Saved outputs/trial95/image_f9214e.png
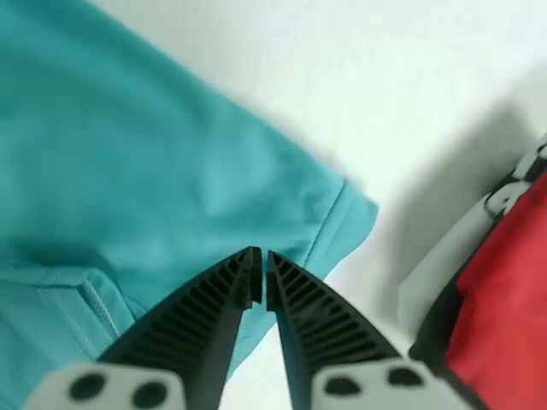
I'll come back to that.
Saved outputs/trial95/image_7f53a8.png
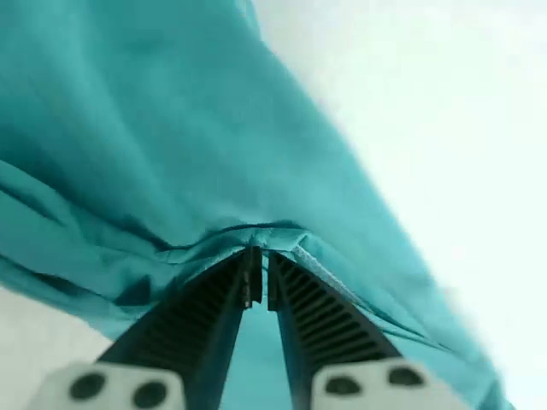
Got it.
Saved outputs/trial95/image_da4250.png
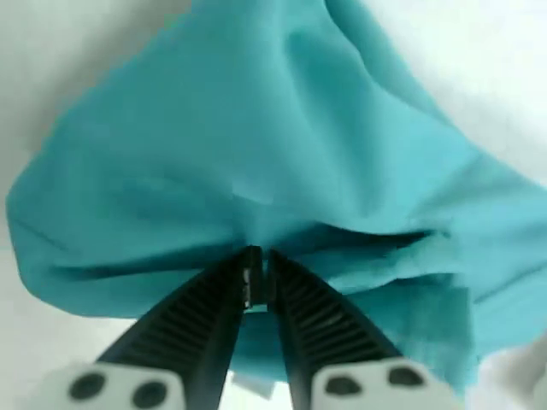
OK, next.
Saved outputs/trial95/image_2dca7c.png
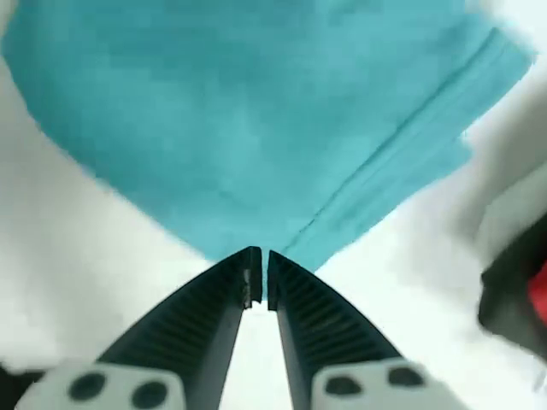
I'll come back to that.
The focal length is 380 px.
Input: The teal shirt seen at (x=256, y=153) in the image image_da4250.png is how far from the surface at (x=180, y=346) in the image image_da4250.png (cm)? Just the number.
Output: 6.5
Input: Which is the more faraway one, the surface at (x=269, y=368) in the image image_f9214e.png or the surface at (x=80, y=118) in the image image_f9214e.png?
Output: surface at (x=269, y=368) in the image image_f9214e.png
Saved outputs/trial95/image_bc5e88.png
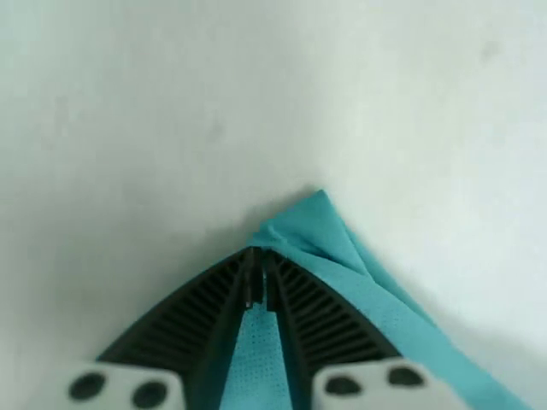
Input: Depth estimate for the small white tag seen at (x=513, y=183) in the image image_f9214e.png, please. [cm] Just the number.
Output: 19.6
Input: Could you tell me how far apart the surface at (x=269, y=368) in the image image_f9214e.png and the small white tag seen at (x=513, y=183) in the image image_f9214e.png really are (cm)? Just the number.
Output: 16.2
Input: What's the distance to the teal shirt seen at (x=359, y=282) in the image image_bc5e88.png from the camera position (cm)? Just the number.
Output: 14.0
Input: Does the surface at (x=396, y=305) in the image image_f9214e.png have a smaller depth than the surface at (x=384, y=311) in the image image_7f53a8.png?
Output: No
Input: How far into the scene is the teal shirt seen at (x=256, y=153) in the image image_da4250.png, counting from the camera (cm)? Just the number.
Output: 12.7
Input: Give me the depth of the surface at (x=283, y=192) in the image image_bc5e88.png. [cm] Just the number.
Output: 13.8
